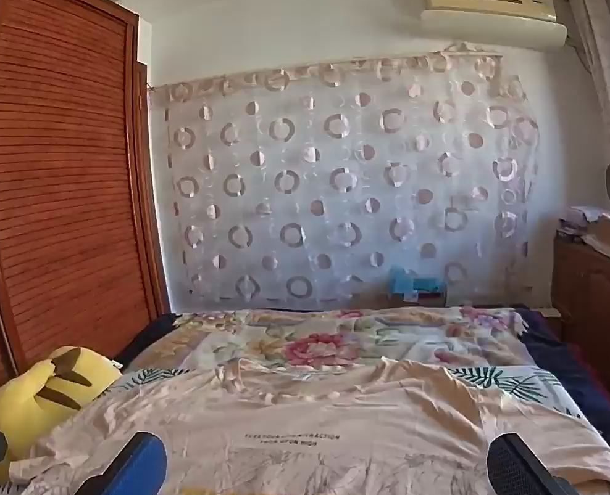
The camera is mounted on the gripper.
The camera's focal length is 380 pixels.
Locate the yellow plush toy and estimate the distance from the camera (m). [47, 395], 0.57 metres
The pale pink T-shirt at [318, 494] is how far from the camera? about 0.28 metres
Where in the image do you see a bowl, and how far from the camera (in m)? The camera can't see the bowl from here.
